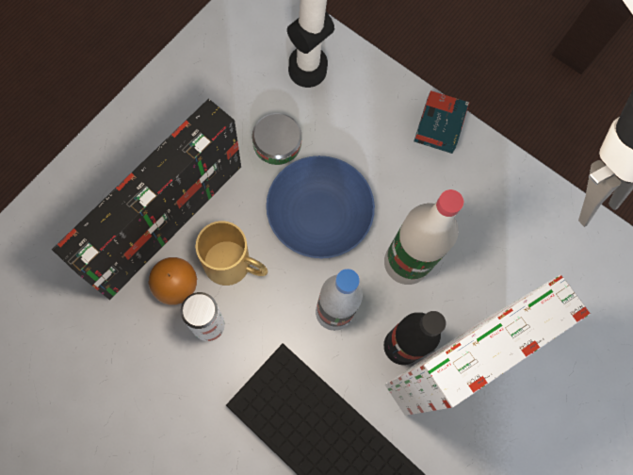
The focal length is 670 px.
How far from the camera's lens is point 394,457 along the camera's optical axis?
3.311ft

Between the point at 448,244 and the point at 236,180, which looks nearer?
the point at 448,244

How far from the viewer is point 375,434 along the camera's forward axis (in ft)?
3.35

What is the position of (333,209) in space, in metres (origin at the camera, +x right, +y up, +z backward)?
(0.029, 0.047, -1.131)

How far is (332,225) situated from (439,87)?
4.113ft

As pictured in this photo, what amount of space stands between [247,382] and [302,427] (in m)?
0.11

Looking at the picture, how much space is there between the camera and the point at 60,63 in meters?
2.17

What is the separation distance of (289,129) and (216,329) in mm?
365

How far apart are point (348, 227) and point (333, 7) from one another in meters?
1.40

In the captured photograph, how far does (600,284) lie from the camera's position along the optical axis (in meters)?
1.12

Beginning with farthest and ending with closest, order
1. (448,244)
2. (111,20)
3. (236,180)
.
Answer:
(111,20), (236,180), (448,244)

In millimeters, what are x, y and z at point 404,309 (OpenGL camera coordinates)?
(143, -117, -1092)

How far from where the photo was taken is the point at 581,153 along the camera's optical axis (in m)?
2.18

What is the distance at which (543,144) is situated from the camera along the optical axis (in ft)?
7.15

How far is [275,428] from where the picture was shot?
1.01 m

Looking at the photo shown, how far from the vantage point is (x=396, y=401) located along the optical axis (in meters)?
1.04

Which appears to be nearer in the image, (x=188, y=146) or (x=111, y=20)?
(x=188, y=146)

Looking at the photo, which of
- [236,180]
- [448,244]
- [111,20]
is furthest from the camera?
[111,20]

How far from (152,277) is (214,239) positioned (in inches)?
4.63

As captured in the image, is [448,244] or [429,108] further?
[429,108]

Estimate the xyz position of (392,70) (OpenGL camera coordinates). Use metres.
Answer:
(0.137, 0.303, -1.217)

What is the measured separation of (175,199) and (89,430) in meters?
0.38

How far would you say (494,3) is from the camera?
2323 millimetres
